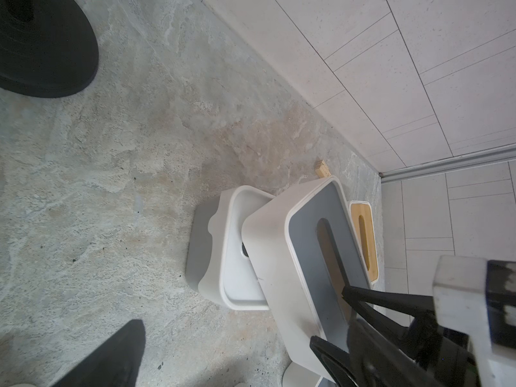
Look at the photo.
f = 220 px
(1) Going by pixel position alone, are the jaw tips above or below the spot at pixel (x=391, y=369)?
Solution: Above.
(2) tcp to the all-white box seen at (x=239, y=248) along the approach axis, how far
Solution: About 5 inches.
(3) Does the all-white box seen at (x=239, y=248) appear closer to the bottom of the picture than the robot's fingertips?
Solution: No.
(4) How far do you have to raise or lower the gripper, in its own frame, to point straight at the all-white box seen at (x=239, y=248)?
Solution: Down: 2 inches.
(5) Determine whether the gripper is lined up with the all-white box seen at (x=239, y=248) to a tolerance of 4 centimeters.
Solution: No.
